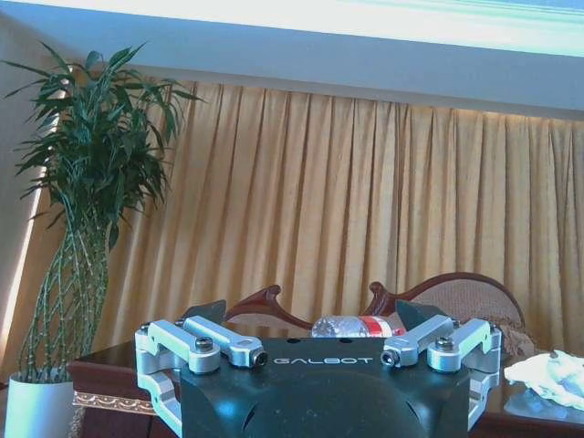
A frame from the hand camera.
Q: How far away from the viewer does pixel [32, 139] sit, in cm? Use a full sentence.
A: Looking through the camera, pixel [32, 139] is about 239.1 cm away.
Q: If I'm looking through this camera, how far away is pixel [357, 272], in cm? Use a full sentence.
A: In this image, the depth of pixel [357, 272] is roughly 244.6 cm.
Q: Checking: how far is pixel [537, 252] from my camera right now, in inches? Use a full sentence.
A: Pixel [537, 252] sits 99.9 in from the camera.
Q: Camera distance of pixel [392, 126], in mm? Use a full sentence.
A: Pixel [392, 126] sits 2626 mm from the camera.
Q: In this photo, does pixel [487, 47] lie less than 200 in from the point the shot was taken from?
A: Yes
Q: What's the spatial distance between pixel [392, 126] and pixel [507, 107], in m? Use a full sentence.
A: Pixel [392, 126] and pixel [507, 107] are 0.847 m apart.
